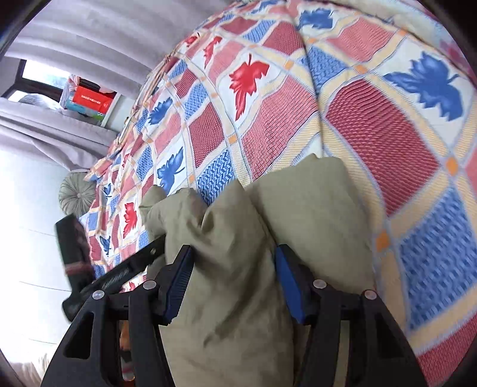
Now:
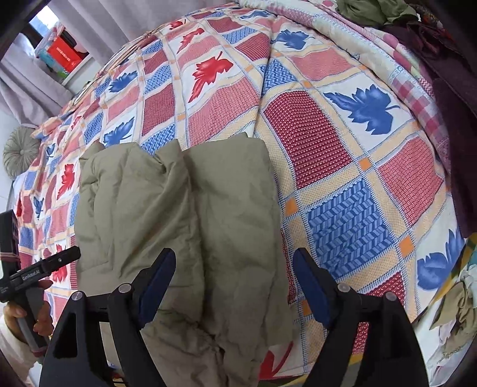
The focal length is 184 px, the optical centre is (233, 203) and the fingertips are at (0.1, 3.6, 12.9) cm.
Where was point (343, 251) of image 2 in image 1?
[435, 289]
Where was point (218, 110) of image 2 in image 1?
[272, 125]
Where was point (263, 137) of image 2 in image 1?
[335, 152]
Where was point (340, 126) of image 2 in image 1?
[415, 118]
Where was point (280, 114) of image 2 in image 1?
[347, 117]
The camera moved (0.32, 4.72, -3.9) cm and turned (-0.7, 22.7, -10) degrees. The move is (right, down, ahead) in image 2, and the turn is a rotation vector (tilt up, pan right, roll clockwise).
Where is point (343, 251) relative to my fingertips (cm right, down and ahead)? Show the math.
In image 1: (435, 289)
Lens distortion: too large to triangulate
Depth by eye ≈ 16.4 cm
Right of the camera ≈ 11.6 cm
Down from the camera ≈ 5.1 cm
Offset = (right, down, depth) - fingertips = (11.6, 5.1, 16.4) - (0.1, 3.6, 12.9) = (11.5, 1.5, 3.5) cm
Between the fingers? no
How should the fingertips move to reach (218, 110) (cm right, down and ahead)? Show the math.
In image 1: (272, 125)
Lens distortion: too large to triangulate
Depth by eye ≈ 28.5 cm
Right of the camera ≈ -2.7 cm
Down from the camera ≈ -15.9 cm
Offset = (right, down, depth) - fingertips = (-2.7, -15.9, 28.5) - (0.1, 3.6, 12.9) = (-2.8, -19.5, 15.6) cm
Between the fingers? no
